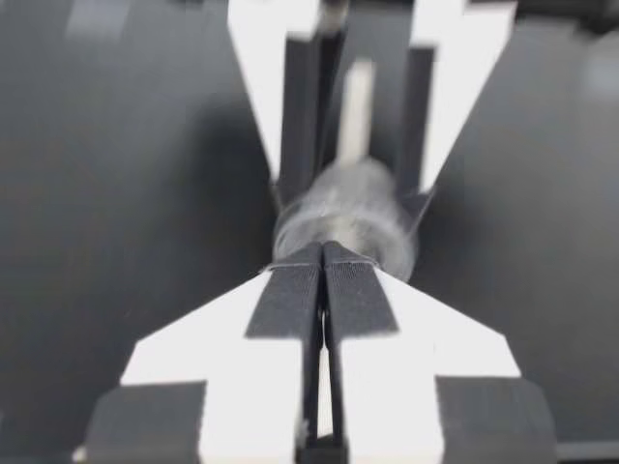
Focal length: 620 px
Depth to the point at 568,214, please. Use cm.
23.4 cm
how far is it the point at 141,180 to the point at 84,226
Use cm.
2.6 cm
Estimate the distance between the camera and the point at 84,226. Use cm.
21.6 cm
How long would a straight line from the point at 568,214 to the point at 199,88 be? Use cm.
15.1 cm
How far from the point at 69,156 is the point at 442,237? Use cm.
14.1 cm
